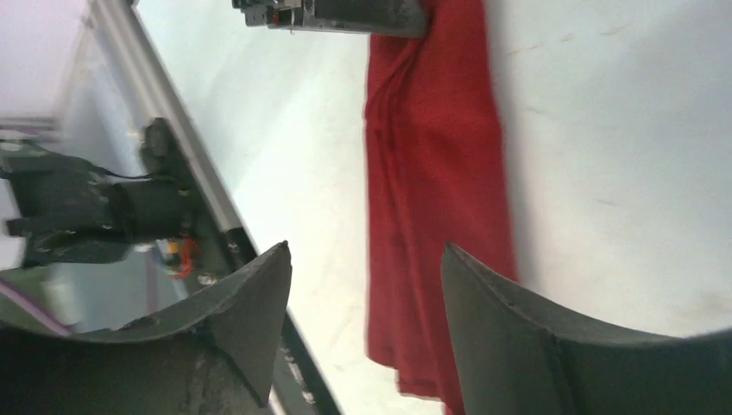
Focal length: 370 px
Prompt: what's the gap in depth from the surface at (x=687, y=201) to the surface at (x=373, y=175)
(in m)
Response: 0.087

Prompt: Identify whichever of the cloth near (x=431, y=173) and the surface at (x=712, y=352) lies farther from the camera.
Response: cloth near (x=431, y=173)

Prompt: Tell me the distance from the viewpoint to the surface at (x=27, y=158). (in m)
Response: 0.285

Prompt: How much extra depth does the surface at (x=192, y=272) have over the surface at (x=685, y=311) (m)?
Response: 0.222

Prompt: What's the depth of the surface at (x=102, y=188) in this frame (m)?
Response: 0.318

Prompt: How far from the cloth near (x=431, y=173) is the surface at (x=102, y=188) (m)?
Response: 0.282

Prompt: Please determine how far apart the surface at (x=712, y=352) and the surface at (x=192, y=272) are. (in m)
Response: 0.433

